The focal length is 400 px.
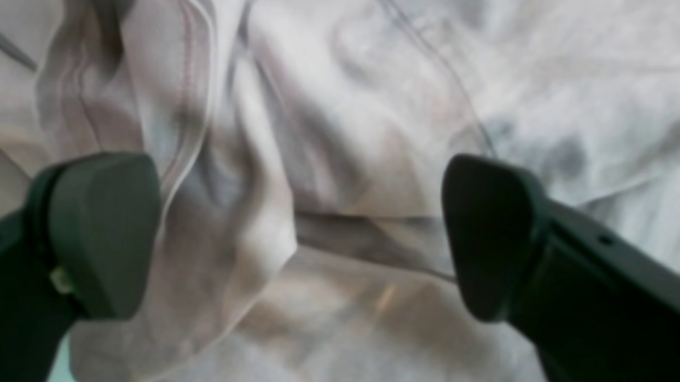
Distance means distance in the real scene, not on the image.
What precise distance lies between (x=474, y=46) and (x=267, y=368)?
0.144m

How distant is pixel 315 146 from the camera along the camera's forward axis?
137 mm

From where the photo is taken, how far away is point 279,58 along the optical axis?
0.436ft

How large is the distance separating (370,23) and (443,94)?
0.036 m

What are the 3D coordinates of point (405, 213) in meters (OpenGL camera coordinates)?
(0.021, -0.007, -0.130)

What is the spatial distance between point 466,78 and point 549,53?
0.044 m

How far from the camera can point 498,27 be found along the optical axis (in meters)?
0.161

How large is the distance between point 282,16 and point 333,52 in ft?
0.070

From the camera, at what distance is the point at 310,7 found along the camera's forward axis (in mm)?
139

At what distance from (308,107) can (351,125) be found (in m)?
0.016

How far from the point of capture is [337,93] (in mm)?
135

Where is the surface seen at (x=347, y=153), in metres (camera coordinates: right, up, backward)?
(0.002, 0.013, -0.134)

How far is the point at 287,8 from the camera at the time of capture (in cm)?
13.7

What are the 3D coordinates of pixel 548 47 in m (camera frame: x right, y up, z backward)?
(0.079, 0.055, -0.164)

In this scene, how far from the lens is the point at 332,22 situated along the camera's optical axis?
0.141 meters

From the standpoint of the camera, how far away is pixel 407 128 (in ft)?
0.460

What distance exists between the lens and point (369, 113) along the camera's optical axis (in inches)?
5.41
